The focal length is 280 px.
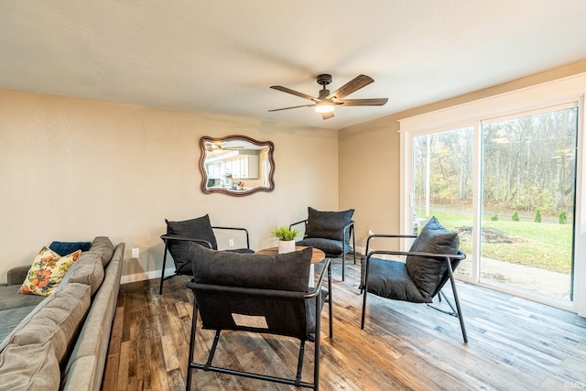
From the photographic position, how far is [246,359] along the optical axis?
78.5 inches

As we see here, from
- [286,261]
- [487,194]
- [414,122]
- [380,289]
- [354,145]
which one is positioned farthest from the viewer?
[354,145]

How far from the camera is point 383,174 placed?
4379mm

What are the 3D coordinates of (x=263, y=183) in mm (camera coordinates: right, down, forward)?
(-484, -193, 4477)

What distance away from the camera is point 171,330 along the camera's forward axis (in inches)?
95.0

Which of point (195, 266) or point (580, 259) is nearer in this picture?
point (195, 266)

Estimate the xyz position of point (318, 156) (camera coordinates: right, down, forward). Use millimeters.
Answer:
(461, -722, 5047)

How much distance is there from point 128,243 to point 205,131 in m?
1.81

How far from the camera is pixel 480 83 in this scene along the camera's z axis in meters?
2.93

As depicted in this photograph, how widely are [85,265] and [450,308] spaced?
3100 millimetres

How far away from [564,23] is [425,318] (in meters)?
2.46

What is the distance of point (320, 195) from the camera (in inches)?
200

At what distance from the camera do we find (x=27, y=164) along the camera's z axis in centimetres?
301

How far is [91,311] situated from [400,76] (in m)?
3.07

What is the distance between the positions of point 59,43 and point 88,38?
25cm

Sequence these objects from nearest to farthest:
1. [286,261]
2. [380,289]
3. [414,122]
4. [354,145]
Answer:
[286,261] < [380,289] < [414,122] < [354,145]

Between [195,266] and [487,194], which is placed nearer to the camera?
[195,266]

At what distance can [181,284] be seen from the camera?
3.52 metres

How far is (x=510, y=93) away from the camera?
2.88m

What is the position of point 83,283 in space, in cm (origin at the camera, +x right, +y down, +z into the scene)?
(-129, 54, 170)

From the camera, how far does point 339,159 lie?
5.25m

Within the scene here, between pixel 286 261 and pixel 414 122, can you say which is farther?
pixel 414 122

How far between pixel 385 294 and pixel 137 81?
10.1ft
